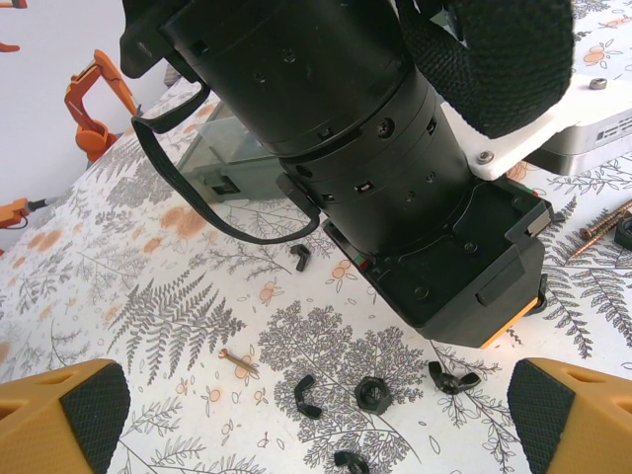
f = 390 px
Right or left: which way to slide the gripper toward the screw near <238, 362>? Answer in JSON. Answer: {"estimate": "left"}
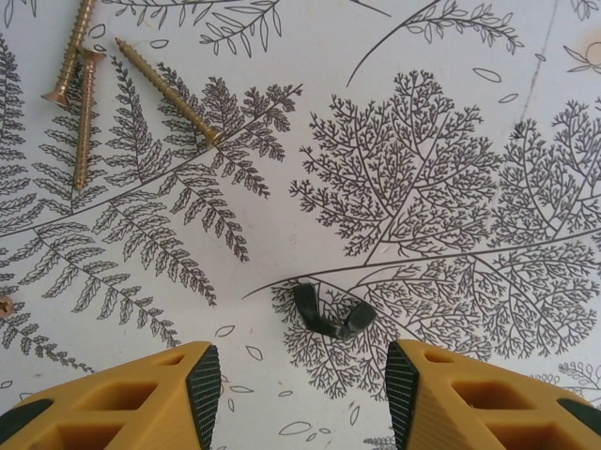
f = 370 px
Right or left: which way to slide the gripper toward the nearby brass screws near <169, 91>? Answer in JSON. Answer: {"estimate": "left"}
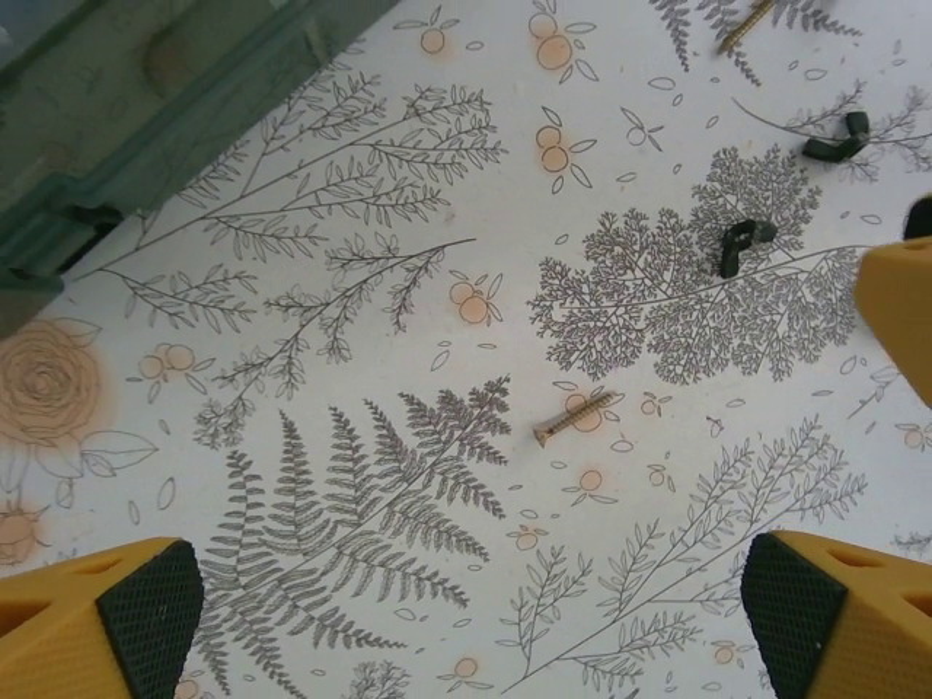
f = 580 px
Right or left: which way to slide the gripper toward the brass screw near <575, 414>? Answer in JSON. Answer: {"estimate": "right"}
